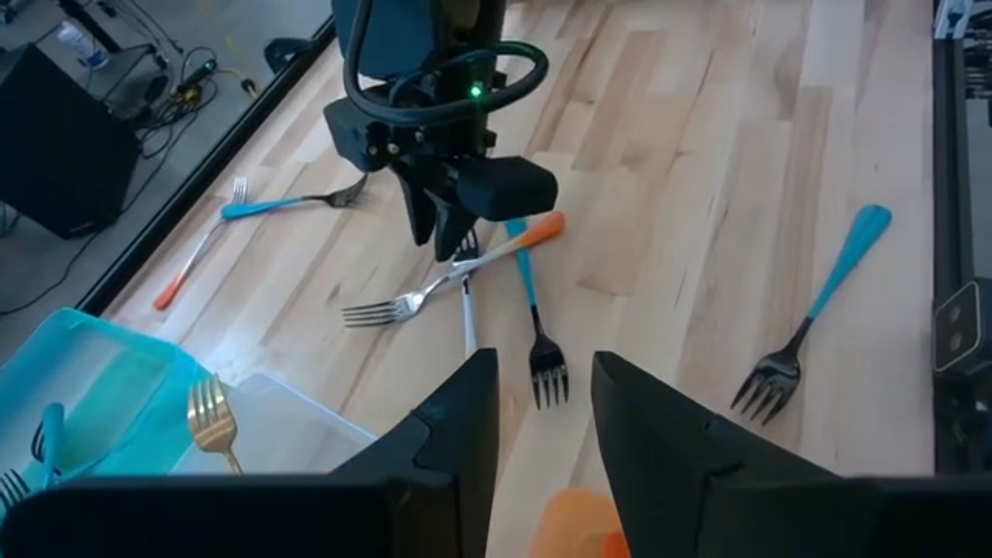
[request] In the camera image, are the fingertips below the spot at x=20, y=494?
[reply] no
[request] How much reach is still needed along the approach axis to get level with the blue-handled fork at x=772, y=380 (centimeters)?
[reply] around 18.1 cm
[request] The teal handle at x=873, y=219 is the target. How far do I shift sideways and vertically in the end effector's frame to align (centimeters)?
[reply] right 25.8 cm; down 2.3 cm
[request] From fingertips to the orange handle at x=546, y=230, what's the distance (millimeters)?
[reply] around 331 mm
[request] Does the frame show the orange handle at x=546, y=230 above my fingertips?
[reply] yes
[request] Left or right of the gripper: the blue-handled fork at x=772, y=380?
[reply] right
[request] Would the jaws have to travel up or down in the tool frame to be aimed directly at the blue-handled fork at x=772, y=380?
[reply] down
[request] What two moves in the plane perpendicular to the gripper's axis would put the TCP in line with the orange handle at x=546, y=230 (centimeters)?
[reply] right 2.8 cm; down 4.9 cm
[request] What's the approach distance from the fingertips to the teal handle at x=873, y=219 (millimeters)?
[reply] around 257 mm
